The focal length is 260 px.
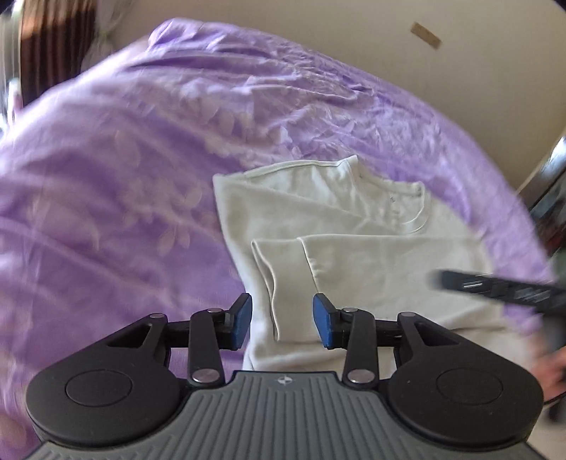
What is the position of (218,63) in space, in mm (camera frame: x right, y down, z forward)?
(-133, -352, 442)

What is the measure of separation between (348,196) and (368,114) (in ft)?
1.35

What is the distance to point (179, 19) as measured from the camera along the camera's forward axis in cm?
49.3

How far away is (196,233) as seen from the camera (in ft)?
0.80

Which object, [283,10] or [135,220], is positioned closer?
[135,220]

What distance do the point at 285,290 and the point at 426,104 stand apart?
1.12 meters

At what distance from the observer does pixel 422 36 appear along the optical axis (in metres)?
1.22

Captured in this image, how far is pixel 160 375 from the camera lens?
0.06 m

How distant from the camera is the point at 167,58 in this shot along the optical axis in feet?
1.27

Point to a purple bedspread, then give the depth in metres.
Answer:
[142,170], 0.237 metres

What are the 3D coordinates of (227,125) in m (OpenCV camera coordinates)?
(-0.077, -0.152, 0.334)

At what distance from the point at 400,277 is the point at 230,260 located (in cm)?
20.6

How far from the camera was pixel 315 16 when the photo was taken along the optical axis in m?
1.21

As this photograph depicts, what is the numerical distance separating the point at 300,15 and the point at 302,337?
1.76 metres

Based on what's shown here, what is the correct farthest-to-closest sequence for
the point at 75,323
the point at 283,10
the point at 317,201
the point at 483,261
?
the point at 283,10
the point at 483,261
the point at 317,201
the point at 75,323

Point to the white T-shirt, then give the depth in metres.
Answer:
[318, 212], 0.318 metres

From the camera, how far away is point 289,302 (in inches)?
9.03

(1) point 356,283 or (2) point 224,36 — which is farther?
(2) point 224,36

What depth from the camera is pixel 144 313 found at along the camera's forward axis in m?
0.18
